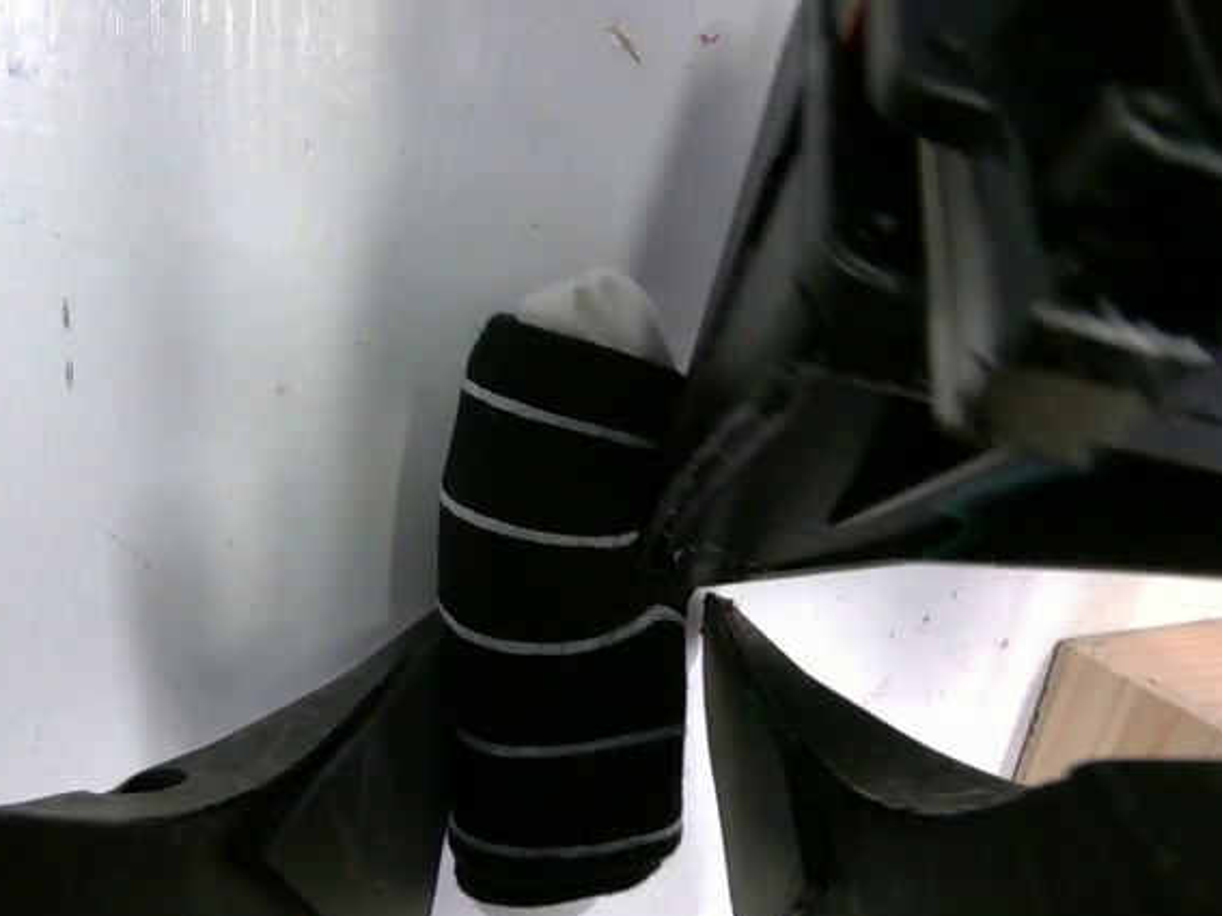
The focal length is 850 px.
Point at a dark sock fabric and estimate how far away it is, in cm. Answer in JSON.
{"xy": [567, 636], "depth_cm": 12.3}
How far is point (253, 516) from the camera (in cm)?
13.1
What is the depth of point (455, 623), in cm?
12.7
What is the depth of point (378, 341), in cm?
12.9
